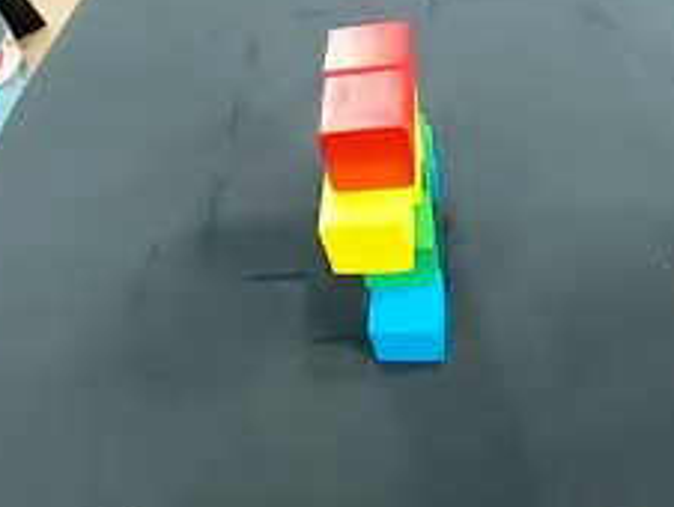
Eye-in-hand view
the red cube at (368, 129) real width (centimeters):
3.1
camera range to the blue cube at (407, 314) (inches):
10.3
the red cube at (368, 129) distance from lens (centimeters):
19.9
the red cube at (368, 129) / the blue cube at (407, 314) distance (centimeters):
8.9
